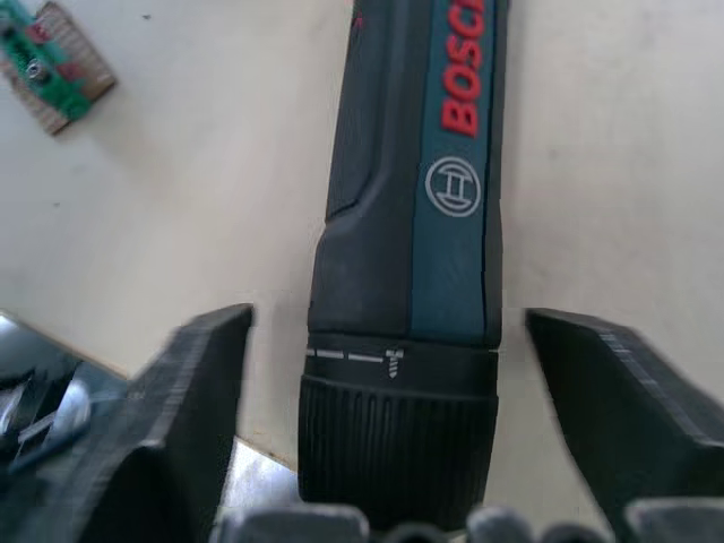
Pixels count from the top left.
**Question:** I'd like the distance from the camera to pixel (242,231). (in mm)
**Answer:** about 122 millimetres

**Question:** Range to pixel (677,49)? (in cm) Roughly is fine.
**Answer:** about 11 centimetres

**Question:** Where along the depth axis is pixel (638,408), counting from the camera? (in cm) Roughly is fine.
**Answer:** about 7 centimetres

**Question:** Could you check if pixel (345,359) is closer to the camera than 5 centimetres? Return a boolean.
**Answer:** false

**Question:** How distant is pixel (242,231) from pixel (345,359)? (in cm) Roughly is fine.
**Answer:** about 5 centimetres

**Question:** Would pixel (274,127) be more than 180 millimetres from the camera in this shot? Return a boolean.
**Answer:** false

